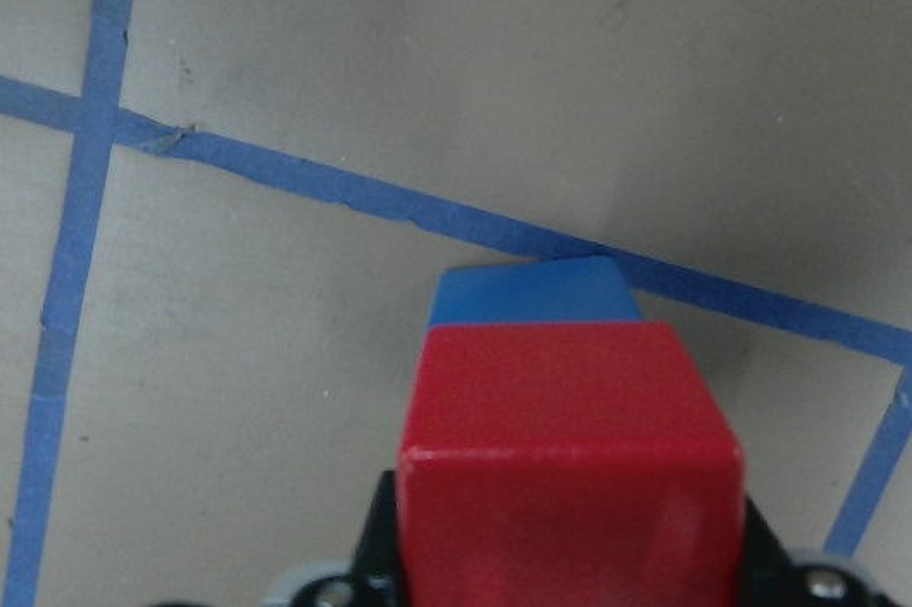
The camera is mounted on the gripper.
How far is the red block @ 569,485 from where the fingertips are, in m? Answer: Around 0.049 m
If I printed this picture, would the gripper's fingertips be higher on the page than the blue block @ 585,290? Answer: No
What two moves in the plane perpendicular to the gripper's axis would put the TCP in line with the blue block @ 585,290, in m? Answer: 0.010 m right, then 0.038 m up
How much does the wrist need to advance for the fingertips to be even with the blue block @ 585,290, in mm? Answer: Around 38 mm
